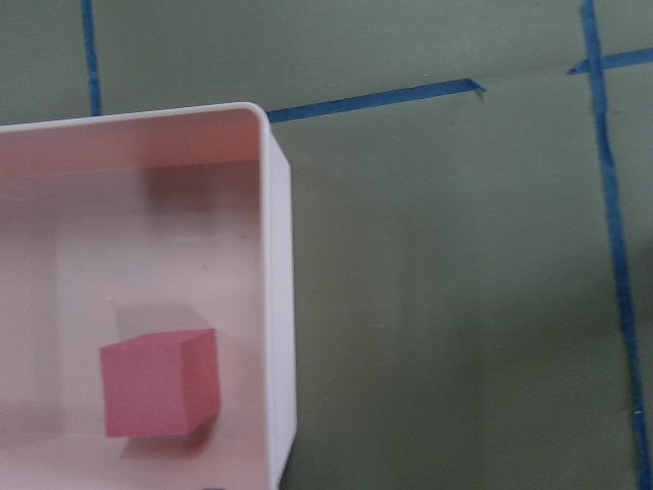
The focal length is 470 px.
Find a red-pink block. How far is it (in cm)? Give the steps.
Position in the image: (159, 377)
Endpoints: (104, 388), (218, 380)
Span in the image = √((218 - 104)² + (388 - 380)²) = 114 px
Actual span ≈ 8.1 cm
Distance from the camera = focal length × actual span / span in the image = 470 × 8.1 / 114 = 33.4 cm
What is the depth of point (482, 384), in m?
0.354
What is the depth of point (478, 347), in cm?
35.5
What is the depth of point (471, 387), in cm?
35.5
